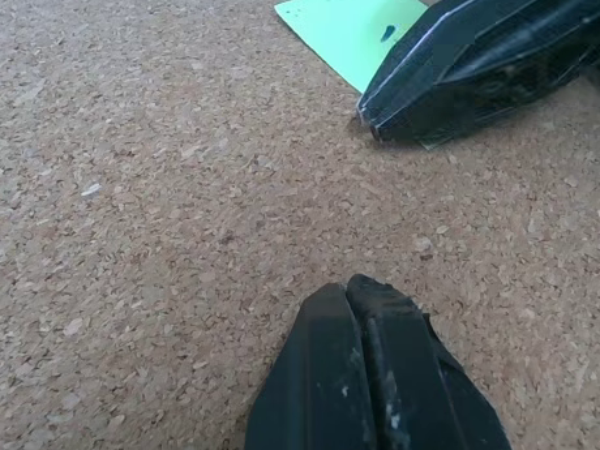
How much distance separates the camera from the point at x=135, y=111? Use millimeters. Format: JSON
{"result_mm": 139}
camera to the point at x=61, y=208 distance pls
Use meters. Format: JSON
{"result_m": 0.117}
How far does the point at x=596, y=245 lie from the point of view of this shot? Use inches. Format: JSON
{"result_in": 4.7}
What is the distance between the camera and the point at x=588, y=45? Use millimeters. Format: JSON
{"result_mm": 122}
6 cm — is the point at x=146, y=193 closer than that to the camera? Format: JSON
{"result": false}
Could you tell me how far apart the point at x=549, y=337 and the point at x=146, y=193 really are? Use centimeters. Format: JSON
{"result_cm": 9.3}
